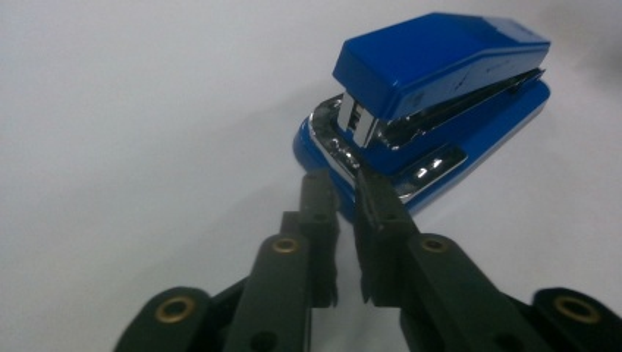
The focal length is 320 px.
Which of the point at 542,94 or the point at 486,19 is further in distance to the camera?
the point at 542,94

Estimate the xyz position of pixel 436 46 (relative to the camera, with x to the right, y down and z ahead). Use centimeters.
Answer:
(3.2, -3.3, 8.1)

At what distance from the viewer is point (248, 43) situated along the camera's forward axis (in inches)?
6.98

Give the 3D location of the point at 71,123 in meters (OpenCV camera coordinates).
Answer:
(-0.102, -0.022, 0.134)

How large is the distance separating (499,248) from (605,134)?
4.13 inches

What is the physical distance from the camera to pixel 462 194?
5.29 inches

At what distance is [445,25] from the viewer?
87 mm

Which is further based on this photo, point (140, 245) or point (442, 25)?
point (140, 245)

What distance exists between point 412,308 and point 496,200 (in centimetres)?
8.9

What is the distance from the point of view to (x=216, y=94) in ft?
0.50

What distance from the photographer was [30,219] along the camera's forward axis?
0.11 meters

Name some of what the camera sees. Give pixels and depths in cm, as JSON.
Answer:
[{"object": "stapler", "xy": [432, 96], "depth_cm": 8.2}]

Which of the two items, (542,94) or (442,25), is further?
(542,94)

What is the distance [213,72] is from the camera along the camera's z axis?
16.1 centimetres

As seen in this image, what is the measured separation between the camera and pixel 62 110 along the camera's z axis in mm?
138

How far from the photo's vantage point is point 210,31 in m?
0.18

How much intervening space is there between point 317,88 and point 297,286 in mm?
123

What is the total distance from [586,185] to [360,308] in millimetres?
123
